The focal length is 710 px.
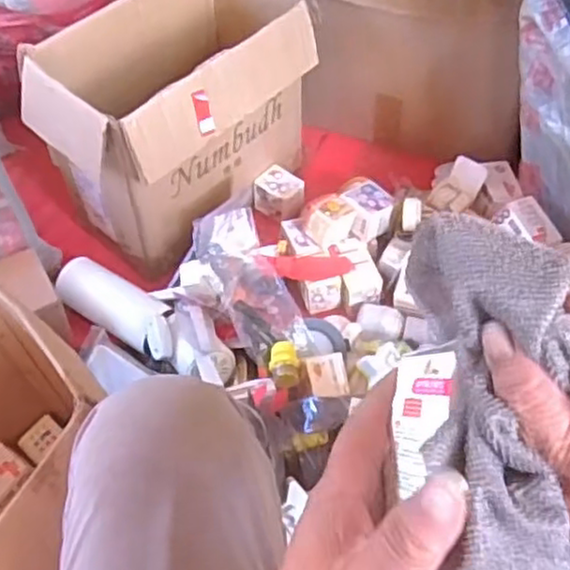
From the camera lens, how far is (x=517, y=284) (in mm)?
245

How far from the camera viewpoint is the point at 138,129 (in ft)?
2.925

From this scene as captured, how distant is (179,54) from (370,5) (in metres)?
0.321

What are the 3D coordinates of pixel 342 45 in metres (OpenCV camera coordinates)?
(0.093, -0.388, 1.158)

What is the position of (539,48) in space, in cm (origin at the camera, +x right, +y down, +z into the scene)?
(30.8, -28.6, 87.2)

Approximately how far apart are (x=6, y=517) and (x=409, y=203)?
0.731m

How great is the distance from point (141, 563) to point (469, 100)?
3.113 ft

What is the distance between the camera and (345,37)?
3.753 feet

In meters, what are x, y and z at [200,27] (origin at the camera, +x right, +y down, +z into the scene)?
(-0.141, -0.428, 1.180)

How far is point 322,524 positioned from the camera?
0.273 metres

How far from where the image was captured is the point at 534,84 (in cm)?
92.3

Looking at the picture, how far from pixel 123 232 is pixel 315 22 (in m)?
0.446

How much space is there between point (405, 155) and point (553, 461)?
3.554ft

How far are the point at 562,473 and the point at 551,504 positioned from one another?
0.011 metres

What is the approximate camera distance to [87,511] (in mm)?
432

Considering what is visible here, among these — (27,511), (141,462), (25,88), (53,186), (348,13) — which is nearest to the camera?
(141,462)

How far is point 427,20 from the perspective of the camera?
106.0cm

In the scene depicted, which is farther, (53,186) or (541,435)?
(53,186)

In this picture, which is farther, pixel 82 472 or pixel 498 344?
pixel 82 472

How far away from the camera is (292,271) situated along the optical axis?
1.056 m

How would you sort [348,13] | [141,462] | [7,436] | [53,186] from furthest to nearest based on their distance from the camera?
[53,186] > [348,13] > [7,436] > [141,462]

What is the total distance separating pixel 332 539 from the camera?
268 millimetres

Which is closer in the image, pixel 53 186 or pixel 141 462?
pixel 141 462
